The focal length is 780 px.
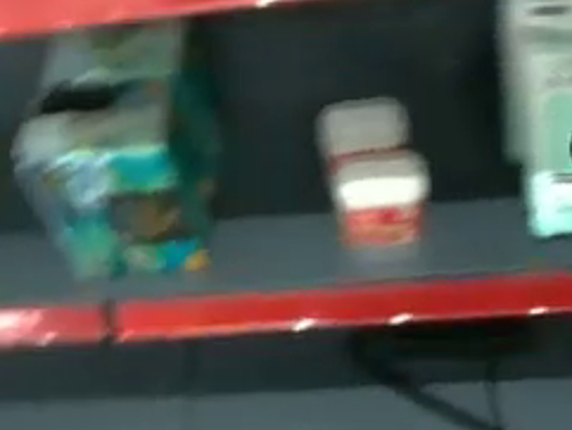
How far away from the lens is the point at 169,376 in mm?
1136

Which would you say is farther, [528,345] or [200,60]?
[528,345]

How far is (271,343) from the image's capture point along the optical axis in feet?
3.774

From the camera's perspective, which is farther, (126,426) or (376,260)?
(126,426)

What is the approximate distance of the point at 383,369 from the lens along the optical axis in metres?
1.114

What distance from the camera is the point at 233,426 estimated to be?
3.562 ft

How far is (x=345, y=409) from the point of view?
3.569 feet

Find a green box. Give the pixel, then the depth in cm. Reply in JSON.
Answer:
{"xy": [124, 172], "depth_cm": 67.9}

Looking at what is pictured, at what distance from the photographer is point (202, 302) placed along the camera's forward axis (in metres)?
0.784

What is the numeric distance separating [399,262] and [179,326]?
0.233m

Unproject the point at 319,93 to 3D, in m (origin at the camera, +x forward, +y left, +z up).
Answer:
(0.926, -0.036, 0.145)

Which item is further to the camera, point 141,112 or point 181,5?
point 141,112

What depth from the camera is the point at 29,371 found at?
1162mm

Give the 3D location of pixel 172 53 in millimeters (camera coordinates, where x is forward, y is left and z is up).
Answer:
(736, 113, 156)

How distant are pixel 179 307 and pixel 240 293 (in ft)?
0.216

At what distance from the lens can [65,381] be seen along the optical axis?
1.146 m

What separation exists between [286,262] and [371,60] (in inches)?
10.45

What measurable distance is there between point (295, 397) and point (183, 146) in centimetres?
49.6
